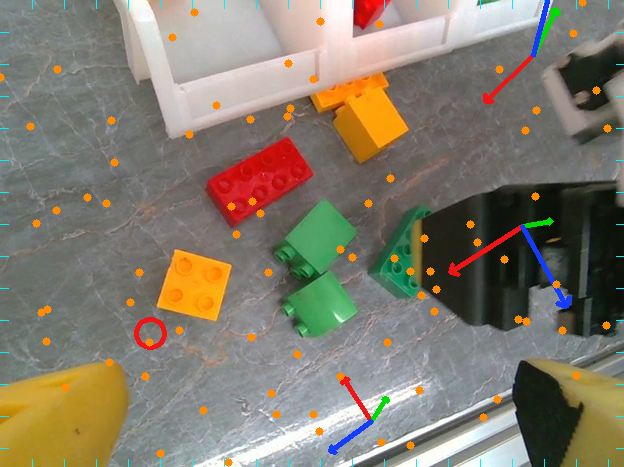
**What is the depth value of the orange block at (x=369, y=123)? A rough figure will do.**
~11 inches

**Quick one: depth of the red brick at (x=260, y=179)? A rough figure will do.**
~10 inches

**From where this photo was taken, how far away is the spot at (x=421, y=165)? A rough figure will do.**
~13 inches

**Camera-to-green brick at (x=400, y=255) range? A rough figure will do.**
~11 inches

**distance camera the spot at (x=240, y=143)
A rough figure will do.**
~11 inches

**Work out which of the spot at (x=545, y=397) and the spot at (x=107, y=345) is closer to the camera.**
the spot at (x=545, y=397)

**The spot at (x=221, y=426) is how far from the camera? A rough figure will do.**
~9 inches

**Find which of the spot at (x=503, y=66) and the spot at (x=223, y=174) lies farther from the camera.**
the spot at (x=503, y=66)

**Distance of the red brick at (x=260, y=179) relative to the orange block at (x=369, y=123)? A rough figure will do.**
~3 inches

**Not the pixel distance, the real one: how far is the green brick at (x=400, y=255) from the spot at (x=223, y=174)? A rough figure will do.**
~5 inches

